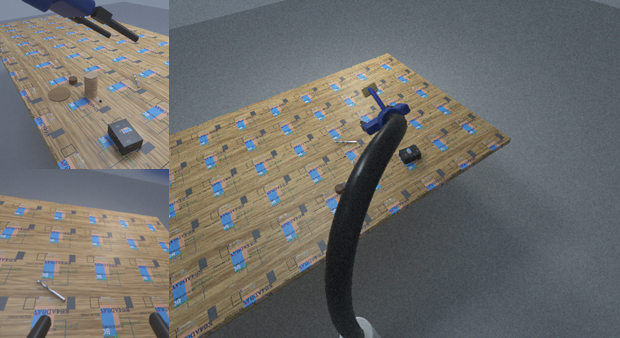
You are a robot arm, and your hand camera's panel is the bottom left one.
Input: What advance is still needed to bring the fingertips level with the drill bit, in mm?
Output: 257
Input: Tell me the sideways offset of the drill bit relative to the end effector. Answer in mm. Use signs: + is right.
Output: -133
